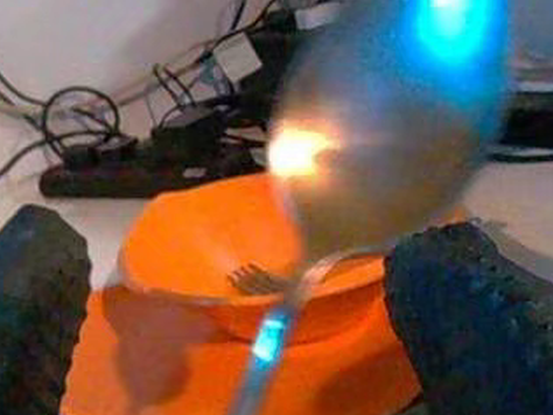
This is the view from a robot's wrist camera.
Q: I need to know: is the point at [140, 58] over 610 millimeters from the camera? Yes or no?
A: Yes
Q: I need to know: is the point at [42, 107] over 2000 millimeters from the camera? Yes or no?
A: No
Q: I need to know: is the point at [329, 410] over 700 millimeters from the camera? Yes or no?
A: No
